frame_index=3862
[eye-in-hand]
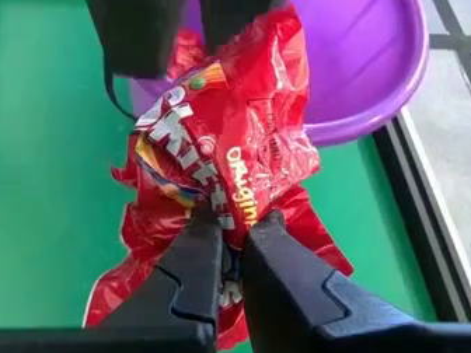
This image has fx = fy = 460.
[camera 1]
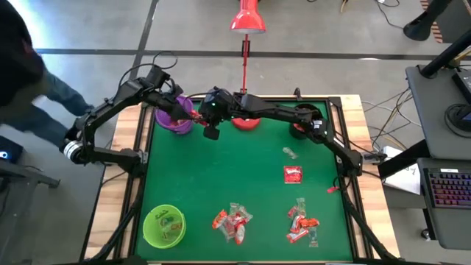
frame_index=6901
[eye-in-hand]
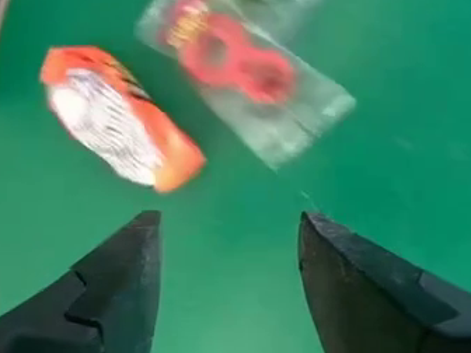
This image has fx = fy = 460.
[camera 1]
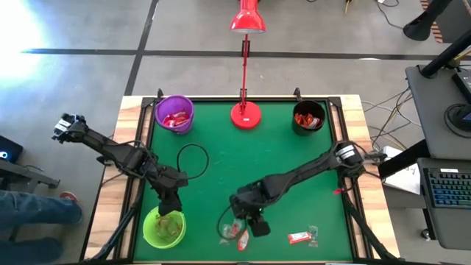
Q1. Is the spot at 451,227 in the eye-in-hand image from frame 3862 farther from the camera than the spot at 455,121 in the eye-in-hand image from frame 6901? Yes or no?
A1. yes

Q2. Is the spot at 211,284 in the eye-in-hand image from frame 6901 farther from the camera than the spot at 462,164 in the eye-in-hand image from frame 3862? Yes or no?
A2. no

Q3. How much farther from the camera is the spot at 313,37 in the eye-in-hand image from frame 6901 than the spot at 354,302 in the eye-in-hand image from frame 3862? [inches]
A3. 4.1

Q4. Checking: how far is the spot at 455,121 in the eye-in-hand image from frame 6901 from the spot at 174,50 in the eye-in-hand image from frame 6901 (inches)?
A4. 4.1

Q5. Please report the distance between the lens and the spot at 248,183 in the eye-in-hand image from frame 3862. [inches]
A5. 4.0

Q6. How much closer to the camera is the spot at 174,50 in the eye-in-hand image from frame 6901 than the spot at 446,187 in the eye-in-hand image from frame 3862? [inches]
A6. 50.0

